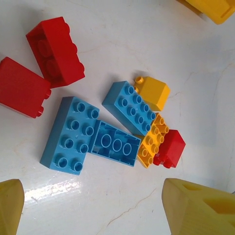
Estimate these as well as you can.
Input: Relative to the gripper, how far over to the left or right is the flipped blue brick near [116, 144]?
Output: Right: 25 mm.
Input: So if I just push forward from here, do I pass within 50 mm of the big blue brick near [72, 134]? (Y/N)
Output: Y.
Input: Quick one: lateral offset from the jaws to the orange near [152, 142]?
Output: Right: 73 mm.
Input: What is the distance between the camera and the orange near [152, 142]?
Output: 228 mm.
